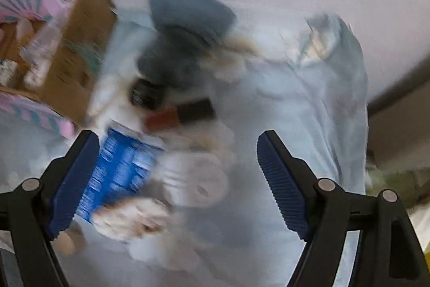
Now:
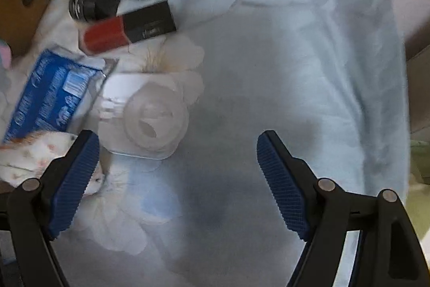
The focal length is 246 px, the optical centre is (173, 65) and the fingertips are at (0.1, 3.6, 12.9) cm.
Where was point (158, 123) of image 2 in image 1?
[207, 186]
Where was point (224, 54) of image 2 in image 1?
[248, 135]
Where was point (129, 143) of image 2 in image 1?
[187, 199]
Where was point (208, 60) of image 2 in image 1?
[237, 139]
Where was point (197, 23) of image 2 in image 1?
[229, 111]
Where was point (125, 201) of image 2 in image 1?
[183, 236]
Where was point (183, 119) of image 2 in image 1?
[224, 182]
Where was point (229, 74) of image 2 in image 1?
[252, 150]
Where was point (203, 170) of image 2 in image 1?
[237, 213]
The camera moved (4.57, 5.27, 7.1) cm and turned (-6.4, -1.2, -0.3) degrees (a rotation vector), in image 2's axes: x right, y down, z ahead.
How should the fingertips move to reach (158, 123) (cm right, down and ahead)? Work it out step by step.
Same point in image 1: (207, 186)
Lens distortion: significant, but it mostly cancels in the depth
Without the rotation = (207, 186) rotated by (6.4, 1.2, 0.3) degrees = (210, 154)
Parallax in x = 210 - 158 = 52 px
Pixels from centre = 210 - 173 = 37 px
Depth = (focal length * move right - pixels from centre * move ahead) / parallax = (246 * 4.57 - 37 * 7.1) / 52 = (1124.22 - 262.7) / 52 = 861.52 / 52 = 16.6 cm
Right of the camera = (x - centre x) * depth / focal length = (158 - 173) * 16.6 / 246 = -1.0 cm
Down from the camera = (y - centre y) * depth / focal length = (123 - 65) * 16.6 / 246 = 3.9 cm
Offset = (right, down, depth) - fingertips = (-1.0, 3.9, 16.6) - (0.1, 3.6, 12.9) = (-1.1, 0.3, 3.7) cm
Would closing now pinch that exact spot? no
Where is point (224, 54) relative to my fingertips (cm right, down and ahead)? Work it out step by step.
Same point in image 1: (248, 135)
Lens distortion: too large to triangulate
Depth ~ 16.3 cm
Right of the camera = (x - centre x) * depth / focal length = (224 - 173) * 16.3 / 246 = 3.4 cm
Down from the camera = (y - centre y) * depth / focal length = (54 - 65) * 16.3 / 246 = -0.7 cm
Offset = (right, down, depth) - fingertips = (3.4, -0.7, 16.3) - (0.1, 3.6, 12.9) = (3.3, -4.3, 3.4) cm
Would closing now pinch that exact spot? no
